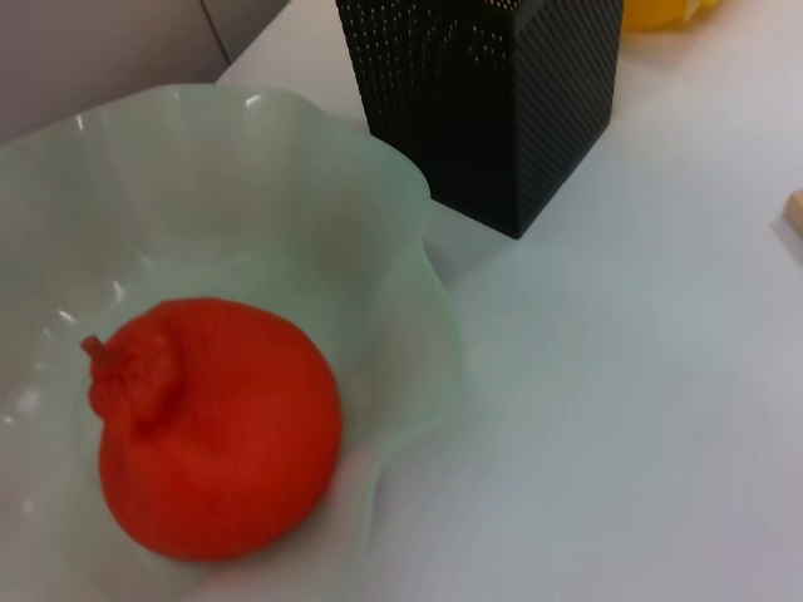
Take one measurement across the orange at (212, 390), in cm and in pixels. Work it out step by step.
Actual span ≈ 8.2 cm
Edge pixels: (201, 298), (234, 557)
Apparent span = √((234 − 201)² + (557 − 298)²) = 261 px
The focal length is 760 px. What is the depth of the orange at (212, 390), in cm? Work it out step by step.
Depth = focal length × actual span / apparent span = 760 × 8.2 / 261 = 23.9 cm
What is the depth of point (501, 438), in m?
0.263
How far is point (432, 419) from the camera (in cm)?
21.7
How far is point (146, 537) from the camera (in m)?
0.231
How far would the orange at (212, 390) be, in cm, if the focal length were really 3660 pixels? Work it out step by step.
Depth = focal length × actual span / apparent span = 3660 × 8.2 / 261 = 115.0 cm
